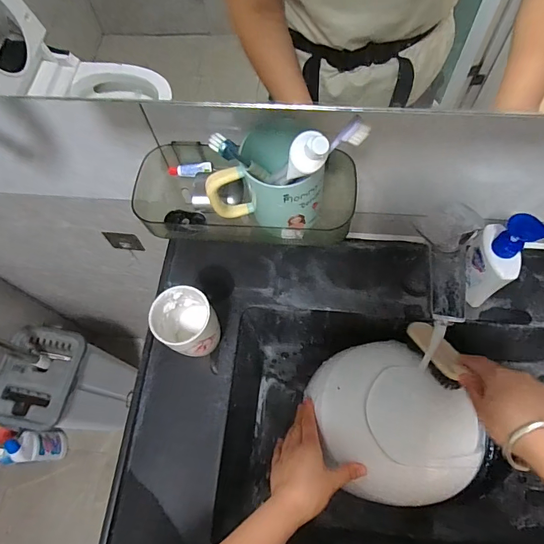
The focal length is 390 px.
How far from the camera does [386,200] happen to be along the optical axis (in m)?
0.52

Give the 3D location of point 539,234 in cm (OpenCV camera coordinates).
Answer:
(29.7, -4.2, 43.5)

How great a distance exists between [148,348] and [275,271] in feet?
0.72

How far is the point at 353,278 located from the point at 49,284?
2.756ft

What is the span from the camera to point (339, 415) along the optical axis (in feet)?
1.65

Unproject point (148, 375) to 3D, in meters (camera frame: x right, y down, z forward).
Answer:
(-0.176, 0.147, 0.557)

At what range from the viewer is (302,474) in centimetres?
44.2

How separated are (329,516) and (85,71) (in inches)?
69.20

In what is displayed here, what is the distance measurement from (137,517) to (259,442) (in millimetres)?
199

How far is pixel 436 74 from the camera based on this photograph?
2.286 feet

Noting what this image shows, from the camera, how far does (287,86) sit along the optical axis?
0.61 m

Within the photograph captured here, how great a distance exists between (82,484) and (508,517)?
1330 millimetres

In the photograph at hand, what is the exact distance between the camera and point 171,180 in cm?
50.7

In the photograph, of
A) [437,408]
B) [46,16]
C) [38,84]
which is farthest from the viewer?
[46,16]

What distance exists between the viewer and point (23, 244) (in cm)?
78.8

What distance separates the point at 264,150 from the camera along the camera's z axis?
0.41 metres

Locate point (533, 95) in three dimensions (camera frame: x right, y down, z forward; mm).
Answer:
(313, -212, 469)

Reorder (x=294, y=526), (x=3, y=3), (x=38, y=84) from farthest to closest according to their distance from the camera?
1. (x=38, y=84)
2. (x=3, y=3)
3. (x=294, y=526)

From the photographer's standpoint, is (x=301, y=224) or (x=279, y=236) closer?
(x=301, y=224)

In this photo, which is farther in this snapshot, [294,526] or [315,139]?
[294,526]

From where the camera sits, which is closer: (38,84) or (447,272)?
(447,272)

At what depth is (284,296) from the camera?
1.933 feet

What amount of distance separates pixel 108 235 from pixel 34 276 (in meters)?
0.40
